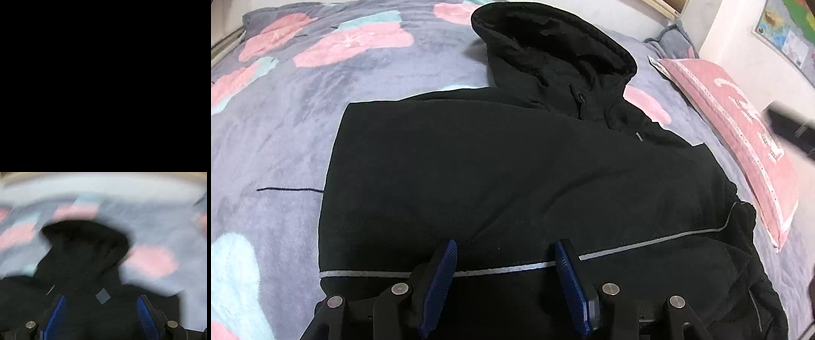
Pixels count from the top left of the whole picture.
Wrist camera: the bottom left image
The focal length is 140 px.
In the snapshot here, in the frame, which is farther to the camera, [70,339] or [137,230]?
[137,230]

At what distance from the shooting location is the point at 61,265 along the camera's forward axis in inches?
13.03

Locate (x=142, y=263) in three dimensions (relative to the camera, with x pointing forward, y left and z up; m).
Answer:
(0.375, -0.107, -0.019)

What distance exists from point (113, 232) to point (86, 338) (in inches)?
10.39

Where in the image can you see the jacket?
(84, 268)

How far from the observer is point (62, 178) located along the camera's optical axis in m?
0.663

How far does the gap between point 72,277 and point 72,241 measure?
0.147 m

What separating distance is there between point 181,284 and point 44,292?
325 mm

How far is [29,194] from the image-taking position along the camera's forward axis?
0.723m

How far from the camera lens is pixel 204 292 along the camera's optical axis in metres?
0.280

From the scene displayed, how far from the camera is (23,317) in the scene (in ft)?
0.761

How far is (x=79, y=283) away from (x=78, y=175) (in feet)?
1.976

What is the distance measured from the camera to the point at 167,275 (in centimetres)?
33.7

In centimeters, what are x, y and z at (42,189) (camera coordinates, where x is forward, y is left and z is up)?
(70.4, 34.8, 38.9)

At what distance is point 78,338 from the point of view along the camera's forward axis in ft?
0.685

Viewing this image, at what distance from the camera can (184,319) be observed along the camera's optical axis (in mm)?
234

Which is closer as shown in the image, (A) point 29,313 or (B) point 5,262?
(A) point 29,313

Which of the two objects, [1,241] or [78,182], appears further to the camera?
[78,182]
